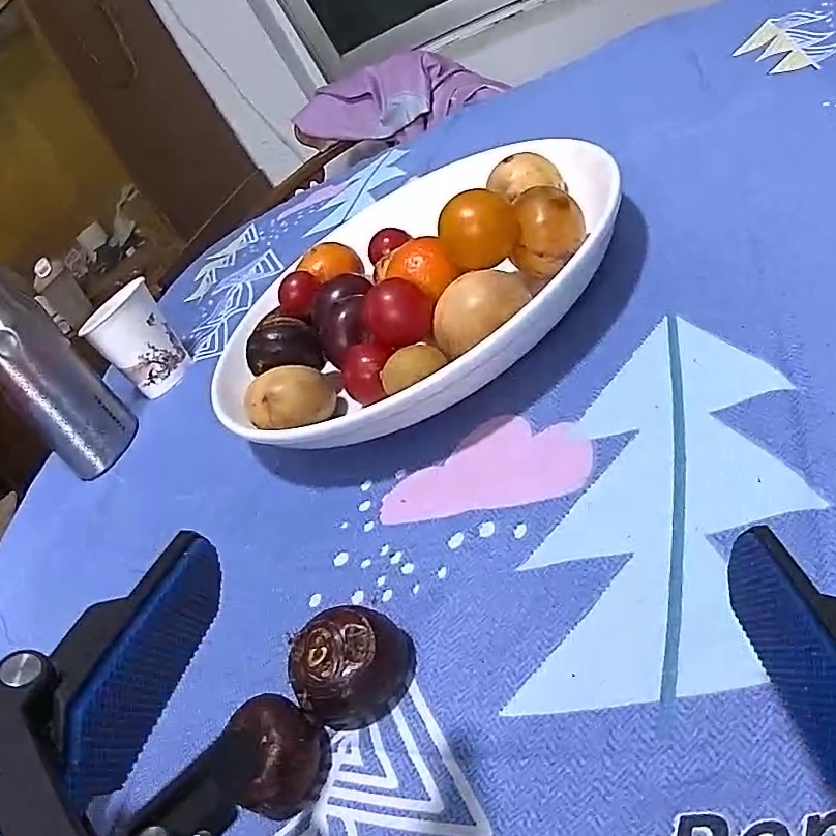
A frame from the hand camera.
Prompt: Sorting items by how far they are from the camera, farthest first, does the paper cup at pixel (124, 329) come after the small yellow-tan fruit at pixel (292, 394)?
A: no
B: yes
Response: A

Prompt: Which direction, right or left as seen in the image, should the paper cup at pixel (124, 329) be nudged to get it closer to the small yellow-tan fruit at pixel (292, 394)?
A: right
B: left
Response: A

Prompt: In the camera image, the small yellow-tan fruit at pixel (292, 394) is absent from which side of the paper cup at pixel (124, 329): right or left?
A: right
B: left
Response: B

